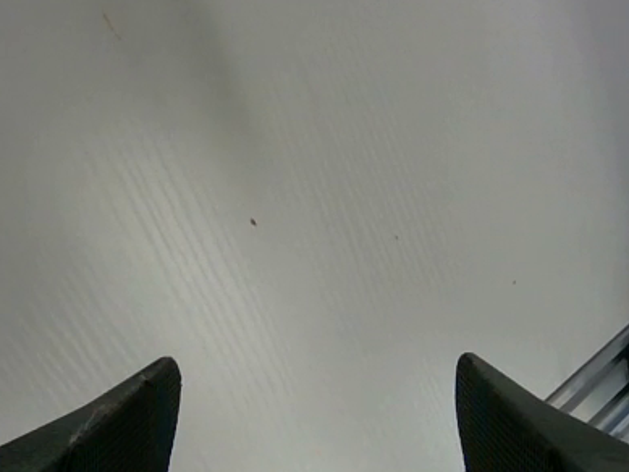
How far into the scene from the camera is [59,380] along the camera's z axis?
0.248 m

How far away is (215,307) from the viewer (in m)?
0.280

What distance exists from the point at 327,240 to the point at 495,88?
0.440 feet

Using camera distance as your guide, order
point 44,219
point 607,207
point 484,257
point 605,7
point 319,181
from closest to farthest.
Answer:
point 44,219 < point 319,181 < point 484,257 < point 605,7 < point 607,207

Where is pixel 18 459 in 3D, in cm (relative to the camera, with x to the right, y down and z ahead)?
(-4.1, 3.1, 8.4)

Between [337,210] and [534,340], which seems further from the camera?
[534,340]

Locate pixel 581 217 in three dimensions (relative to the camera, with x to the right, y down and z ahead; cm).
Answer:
(17.2, -1.2, 40.8)

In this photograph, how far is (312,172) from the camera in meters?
0.299

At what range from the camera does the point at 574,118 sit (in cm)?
39.3

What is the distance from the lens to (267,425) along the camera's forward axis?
30.0cm

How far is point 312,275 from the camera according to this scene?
30.5cm

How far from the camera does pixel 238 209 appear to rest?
0.281 m

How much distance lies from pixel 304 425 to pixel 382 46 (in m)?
0.190

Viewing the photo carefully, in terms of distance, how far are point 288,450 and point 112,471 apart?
0.221 m

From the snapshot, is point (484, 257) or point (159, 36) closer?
point (159, 36)

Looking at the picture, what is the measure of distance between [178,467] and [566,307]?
27.0cm

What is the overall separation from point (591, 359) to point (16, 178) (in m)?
0.377

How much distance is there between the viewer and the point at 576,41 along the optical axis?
38.6cm

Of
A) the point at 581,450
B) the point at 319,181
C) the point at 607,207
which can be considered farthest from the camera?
the point at 607,207

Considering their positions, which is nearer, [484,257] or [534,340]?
[484,257]

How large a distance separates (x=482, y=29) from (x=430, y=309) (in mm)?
152

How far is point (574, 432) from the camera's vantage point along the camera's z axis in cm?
9.3

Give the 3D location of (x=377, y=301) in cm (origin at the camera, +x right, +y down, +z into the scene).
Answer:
(3.3, 3.4, 32.8)
